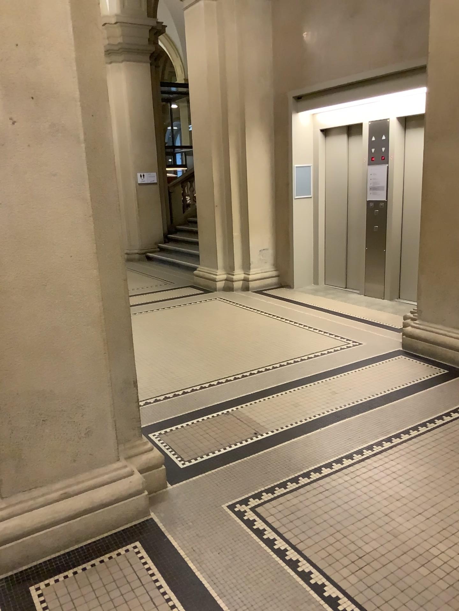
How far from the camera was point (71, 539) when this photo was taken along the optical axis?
230cm

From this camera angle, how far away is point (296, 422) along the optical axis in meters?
3.37

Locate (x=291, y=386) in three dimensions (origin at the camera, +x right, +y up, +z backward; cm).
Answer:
(49, -69, -396)

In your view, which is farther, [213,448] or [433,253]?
[433,253]

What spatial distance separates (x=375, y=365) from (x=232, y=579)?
260 cm

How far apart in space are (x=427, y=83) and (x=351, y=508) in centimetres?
350

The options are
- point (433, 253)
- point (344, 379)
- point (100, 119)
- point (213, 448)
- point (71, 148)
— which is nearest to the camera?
point (71, 148)

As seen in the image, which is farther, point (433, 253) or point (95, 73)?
point (433, 253)

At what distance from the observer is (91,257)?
227 centimetres

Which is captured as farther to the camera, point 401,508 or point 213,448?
point 213,448

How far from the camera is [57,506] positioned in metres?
2.28

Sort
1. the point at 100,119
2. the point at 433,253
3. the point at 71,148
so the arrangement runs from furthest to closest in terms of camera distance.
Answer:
the point at 433,253
the point at 100,119
the point at 71,148

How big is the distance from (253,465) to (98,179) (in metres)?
1.76

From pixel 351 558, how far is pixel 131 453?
118 centimetres

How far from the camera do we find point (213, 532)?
92.1 inches

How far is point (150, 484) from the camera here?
2.59 metres

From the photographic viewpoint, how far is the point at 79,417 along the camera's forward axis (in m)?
2.34

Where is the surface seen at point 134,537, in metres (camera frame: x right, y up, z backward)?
(-0.43, -1.10, -2.34)

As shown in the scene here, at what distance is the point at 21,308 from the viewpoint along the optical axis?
2105 mm

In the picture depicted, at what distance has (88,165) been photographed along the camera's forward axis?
7.43ft

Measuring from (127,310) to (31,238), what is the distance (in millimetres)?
616

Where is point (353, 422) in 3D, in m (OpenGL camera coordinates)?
(0.82, -0.81, -3.32)

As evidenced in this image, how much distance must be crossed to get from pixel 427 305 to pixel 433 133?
1.44 m
